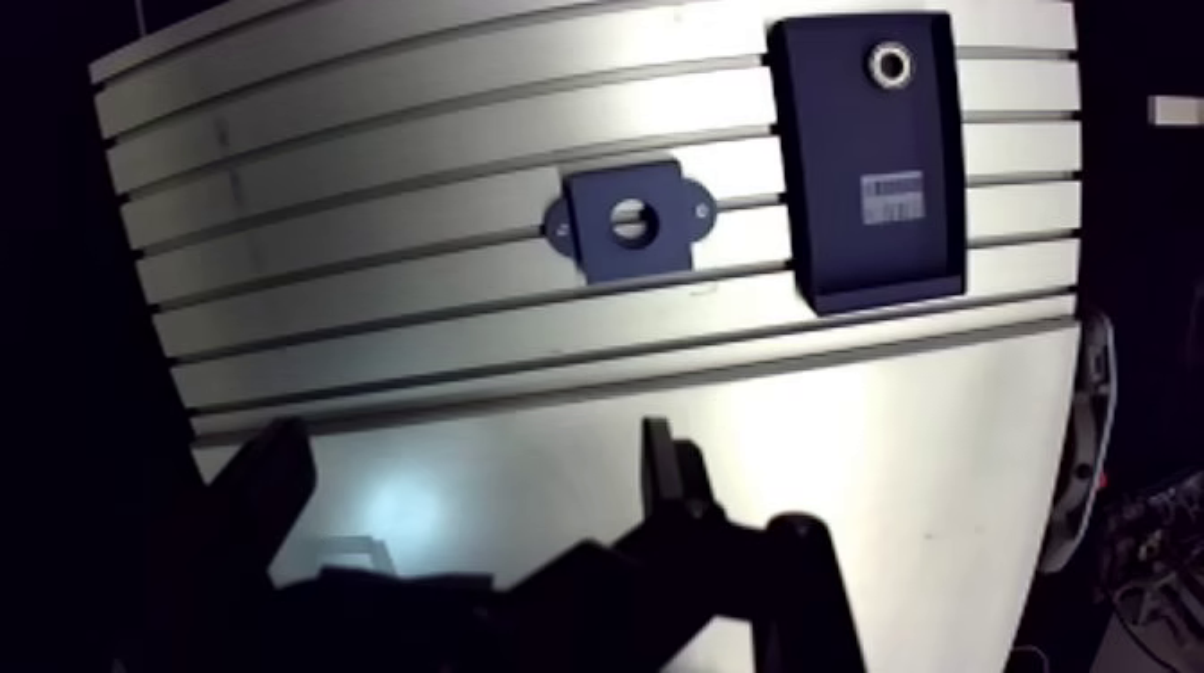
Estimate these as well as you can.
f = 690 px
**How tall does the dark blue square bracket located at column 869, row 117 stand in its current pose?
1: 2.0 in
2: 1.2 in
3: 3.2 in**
2

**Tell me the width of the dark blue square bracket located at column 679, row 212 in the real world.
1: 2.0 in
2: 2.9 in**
2

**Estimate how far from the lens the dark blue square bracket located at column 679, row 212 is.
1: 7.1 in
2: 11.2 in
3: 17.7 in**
3

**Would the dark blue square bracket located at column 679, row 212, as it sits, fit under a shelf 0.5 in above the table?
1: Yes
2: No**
2

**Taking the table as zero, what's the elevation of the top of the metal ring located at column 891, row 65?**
0.7 in

